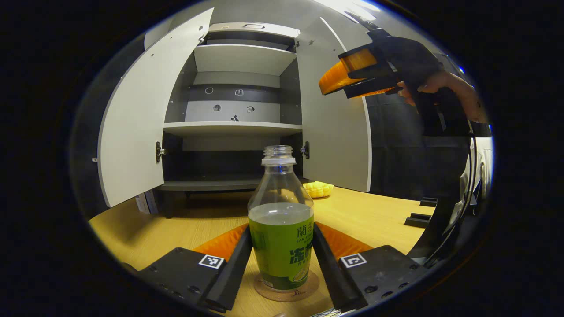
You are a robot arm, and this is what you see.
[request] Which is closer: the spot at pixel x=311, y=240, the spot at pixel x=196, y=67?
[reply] spot at pixel x=311, y=240
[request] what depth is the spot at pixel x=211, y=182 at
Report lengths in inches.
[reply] 15.7
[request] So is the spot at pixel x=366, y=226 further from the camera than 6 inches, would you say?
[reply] Yes
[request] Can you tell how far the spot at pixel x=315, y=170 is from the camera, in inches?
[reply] 16.0
